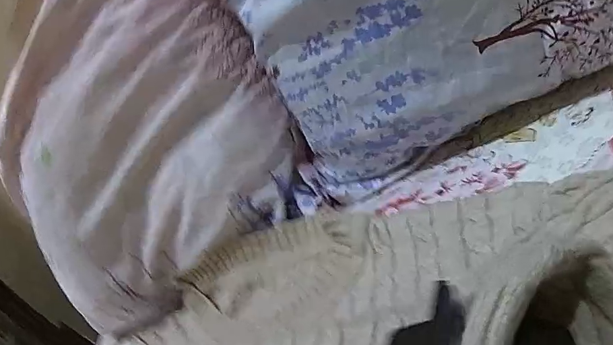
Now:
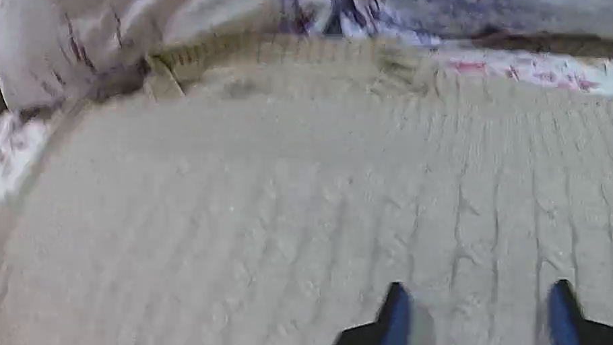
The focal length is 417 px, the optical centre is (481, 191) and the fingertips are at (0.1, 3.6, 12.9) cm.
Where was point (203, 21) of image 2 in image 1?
[194, 247]
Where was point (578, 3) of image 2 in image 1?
[466, 88]
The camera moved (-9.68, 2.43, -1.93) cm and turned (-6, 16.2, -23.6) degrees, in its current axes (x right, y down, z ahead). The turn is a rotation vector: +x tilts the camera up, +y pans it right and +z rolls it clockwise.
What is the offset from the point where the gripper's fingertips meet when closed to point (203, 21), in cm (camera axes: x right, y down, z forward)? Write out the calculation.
Match in image 1: (194, 247)
Lens distortion: too large to triangulate
Depth by eye ≈ 21.0 cm
Right of the camera ≈ -18.1 cm
Down from the camera ≈ -11.1 cm
From the fingertips = (right, down, depth) - fingertips = (-18.1, -11.1, 21.0) - (0.1, 3.6, 12.9) = (-18.2, -14.7, 8.1) cm
Would the fingertips close on that exact spot? no
